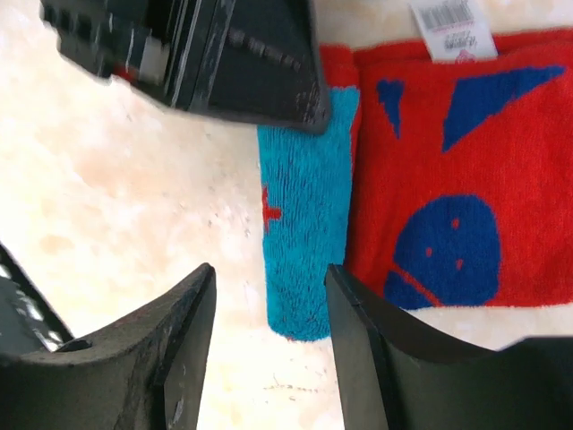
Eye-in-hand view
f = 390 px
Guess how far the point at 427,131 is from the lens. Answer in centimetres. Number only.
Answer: 18.6
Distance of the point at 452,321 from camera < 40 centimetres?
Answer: Yes.
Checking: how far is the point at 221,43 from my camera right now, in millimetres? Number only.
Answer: 105
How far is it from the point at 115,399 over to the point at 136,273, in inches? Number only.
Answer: 7.2
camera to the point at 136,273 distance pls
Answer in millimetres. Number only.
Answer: 231
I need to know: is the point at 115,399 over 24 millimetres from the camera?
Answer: Yes.
